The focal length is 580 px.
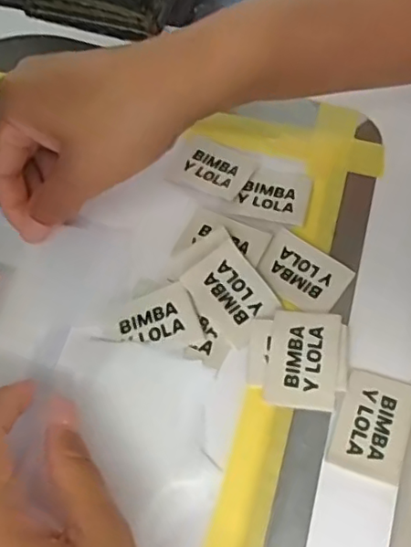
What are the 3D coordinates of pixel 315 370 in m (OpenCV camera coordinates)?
(0.054, 0.047, 0.282)

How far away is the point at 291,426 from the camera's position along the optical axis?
275 millimetres

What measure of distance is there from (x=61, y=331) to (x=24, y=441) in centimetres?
6.6

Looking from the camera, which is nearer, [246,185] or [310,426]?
[310,426]

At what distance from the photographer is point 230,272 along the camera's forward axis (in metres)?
0.305

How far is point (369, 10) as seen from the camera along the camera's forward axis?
0.891 ft

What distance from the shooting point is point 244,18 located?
0.876 ft

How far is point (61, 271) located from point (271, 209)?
0.399ft

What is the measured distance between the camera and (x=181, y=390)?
0.940 ft

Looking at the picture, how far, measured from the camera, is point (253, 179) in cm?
33.9

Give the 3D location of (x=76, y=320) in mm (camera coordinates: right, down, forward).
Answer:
(-67, 25, 314)

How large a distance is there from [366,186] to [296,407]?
137 mm

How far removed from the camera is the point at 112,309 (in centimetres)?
31.4

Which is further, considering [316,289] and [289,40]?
[316,289]

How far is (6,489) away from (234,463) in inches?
4.04

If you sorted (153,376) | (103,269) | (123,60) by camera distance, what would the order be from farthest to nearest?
(103,269)
(153,376)
(123,60)

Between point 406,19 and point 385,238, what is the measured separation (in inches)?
4.47

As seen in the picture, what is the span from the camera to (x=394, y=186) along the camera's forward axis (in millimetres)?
331

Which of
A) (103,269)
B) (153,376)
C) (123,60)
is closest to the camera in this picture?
(123,60)

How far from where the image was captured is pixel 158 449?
0.275 meters

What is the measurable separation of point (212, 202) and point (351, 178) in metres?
0.083

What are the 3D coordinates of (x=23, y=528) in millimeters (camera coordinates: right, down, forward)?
(-61, 87, 207)

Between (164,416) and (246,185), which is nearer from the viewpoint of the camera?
(164,416)
